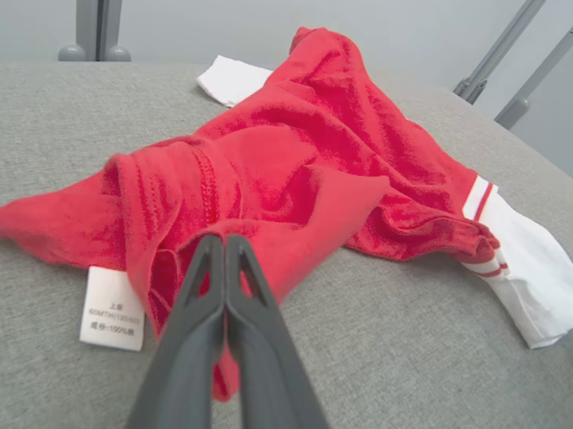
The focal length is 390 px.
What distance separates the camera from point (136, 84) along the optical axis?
300mm

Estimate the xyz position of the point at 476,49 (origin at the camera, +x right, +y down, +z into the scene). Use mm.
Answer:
(494, -433, 1085)

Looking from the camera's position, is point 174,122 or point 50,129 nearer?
point 50,129

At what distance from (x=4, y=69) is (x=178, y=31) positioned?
39.7 cm

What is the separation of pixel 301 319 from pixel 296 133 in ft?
0.398

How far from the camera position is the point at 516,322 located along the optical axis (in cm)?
25.0

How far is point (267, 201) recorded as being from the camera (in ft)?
0.651

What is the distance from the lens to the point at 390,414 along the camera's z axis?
17.9 centimetres

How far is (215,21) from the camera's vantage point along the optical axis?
632 mm

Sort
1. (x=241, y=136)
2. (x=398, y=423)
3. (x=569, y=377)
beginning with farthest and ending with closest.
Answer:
(x=569, y=377) > (x=241, y=136) > (x=398, y=423)

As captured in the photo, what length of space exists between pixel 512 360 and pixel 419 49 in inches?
35.14

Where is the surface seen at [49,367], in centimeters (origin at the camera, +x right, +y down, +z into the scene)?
(-8.8, 5.7, 13.3)

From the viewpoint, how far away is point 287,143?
22.5 cm

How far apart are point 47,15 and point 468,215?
0.557 m

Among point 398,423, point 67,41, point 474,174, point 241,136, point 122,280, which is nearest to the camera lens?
point 122,280

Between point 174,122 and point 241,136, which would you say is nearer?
point 241,136

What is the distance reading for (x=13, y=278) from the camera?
14.9 centimetres

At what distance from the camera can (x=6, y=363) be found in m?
0.128

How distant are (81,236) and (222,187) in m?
0.063

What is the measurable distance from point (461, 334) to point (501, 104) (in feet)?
3.009

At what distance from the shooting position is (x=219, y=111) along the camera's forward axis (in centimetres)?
30.5

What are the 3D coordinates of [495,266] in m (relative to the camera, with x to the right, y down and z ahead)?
(0.122, 0.031, 0.243)

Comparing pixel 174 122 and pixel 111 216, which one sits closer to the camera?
pixel 111 216
